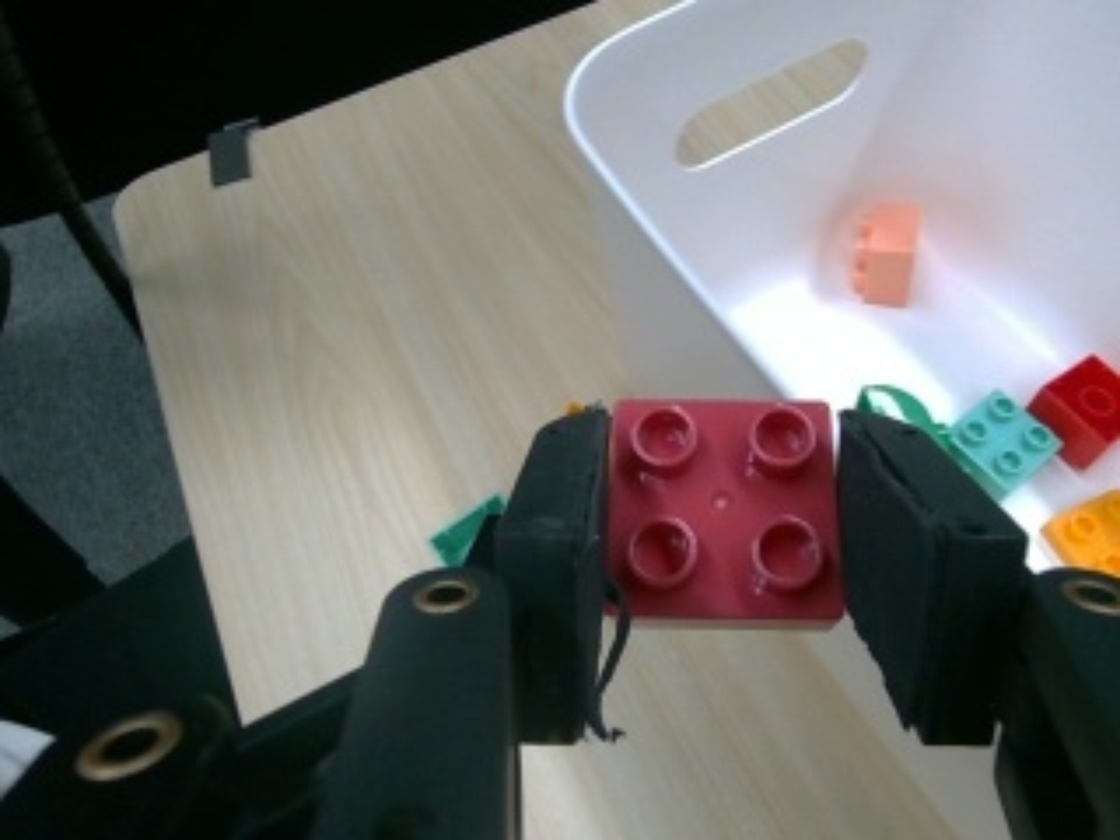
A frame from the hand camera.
Moving the center of a region of interest from the orange brick located at column 1111, row 533 over to the dark red four-stud brick located at column 722, row 512, is the horizontal move to the left or right?
Answer: Left
Which half, bottom or top, does the teal brick located at column 999, row 435 occupy after the frame is given a three-quarter turn clockwise?
Answer: Top
If the peach brick located at column 887, row 253 should be pushed toward the orange brick located at column 1111, row 533, do the fingers go on its right or left side in the camera image?
Answer: Left
